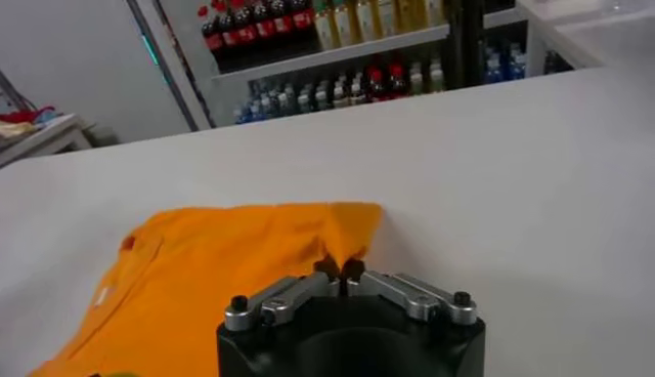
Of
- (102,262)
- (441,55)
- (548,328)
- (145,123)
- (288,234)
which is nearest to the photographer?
(548,328)

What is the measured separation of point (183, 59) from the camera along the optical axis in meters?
1.198

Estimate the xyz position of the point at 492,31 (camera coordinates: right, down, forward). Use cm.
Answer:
(55.5, -55.1, 115.4)

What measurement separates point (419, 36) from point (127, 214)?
38.95 inches

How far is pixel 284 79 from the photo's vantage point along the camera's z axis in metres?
1.480

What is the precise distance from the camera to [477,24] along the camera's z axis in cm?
96.4

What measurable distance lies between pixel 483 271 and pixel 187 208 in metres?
0.313

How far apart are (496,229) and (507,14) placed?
3.186 ft

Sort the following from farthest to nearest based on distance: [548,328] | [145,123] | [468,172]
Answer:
1. [145,123]
2. [468,172]
3. [548,328]

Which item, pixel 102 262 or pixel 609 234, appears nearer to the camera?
pixel 609 234

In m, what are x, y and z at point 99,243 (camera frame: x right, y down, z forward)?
(-0.278, 0.061, 0.403)

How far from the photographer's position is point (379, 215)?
29.9 cm

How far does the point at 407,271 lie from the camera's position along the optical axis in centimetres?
25.5

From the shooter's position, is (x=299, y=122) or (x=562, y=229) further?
(x=299, y=122)

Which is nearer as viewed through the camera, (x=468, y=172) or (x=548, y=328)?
(x=548, y=328)

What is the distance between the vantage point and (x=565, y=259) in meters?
0.229

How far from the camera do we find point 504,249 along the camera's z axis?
0.248m

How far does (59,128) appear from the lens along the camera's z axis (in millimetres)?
1077

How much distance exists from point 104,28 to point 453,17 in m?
1.925

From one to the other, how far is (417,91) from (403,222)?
1007 millimetres

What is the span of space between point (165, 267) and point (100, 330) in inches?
2.68

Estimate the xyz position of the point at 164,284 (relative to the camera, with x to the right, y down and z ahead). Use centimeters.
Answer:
(-14.9, 8.2, 30.1)

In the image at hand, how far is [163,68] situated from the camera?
196.8 centimetres
